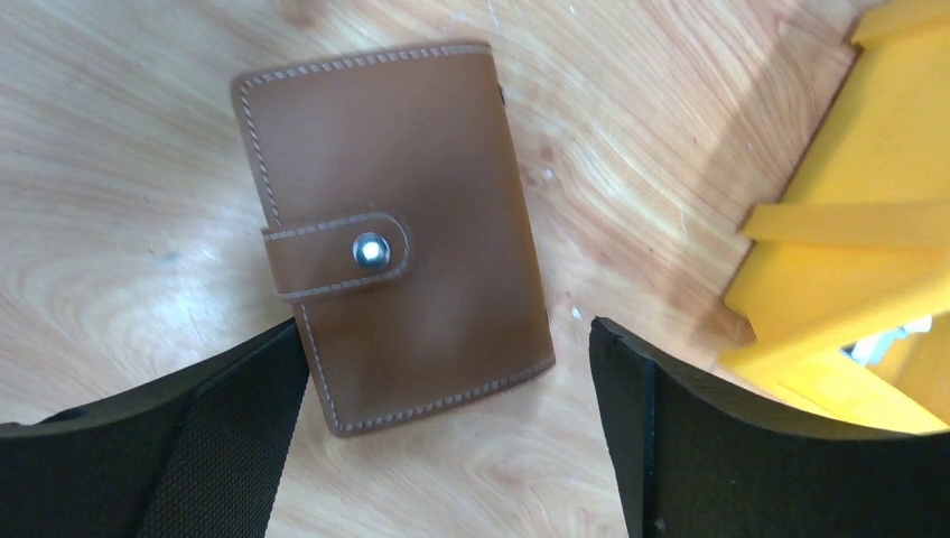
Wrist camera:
Does the brown cover located at (374,129) stretch wider than 1.4 inches? Format: JSON Answer: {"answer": true}
